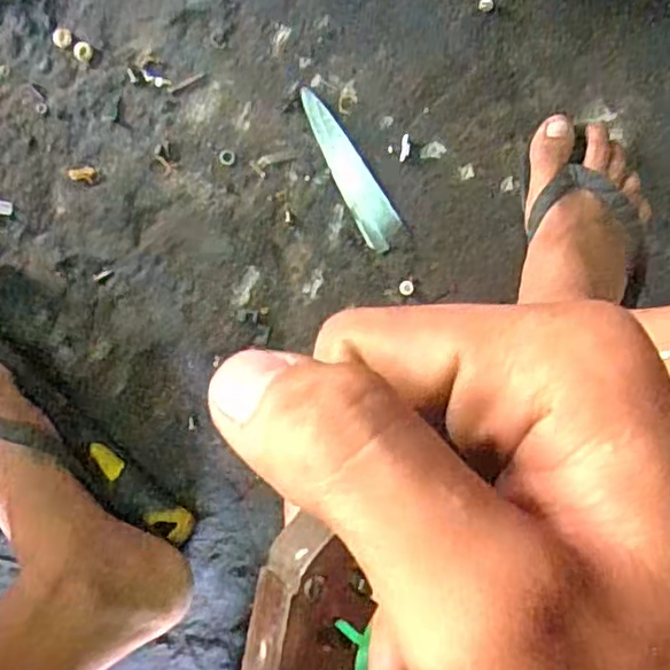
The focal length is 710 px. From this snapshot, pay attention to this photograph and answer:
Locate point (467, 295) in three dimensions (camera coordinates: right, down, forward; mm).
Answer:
(109, -33, 582)

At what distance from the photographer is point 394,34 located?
1.906 ft

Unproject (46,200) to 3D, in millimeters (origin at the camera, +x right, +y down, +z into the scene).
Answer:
(-229, -107, 560)

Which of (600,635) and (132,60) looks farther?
(132,60)

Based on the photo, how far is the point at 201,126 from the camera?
567 millimetres

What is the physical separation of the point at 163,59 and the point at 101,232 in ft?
0.49

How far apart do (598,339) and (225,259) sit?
48.2 cm

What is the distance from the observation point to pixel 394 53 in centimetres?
58.1

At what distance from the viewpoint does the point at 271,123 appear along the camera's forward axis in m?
0.57

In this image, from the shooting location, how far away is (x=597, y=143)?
0.56 m

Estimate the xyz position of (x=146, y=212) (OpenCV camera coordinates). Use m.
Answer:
(-0.151, -0.098, 0.565)

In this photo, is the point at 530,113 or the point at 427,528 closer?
the point at 427,528

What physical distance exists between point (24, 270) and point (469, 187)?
1.196 feet

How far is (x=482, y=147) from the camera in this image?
58.5cm

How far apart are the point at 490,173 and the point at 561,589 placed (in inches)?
20.94

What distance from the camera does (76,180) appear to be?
0.56m

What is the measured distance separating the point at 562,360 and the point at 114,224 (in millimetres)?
506

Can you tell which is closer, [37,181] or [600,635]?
[600,635]

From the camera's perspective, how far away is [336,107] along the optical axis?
0.58m

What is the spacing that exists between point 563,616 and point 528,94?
56.8 cm

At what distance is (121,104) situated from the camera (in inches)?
22.38
